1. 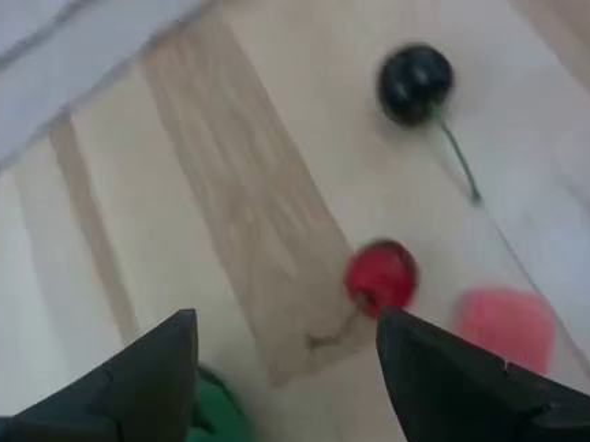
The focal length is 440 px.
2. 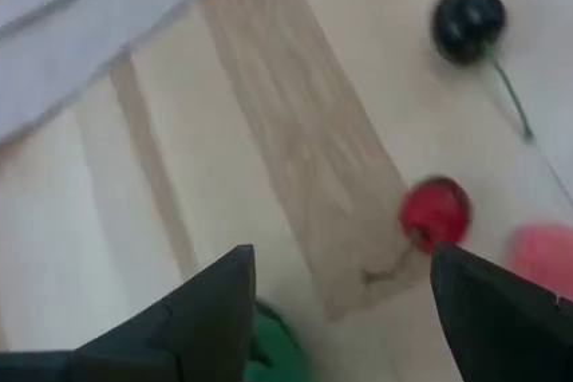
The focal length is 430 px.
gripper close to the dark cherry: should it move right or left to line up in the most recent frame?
right
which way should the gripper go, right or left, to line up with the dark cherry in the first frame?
right
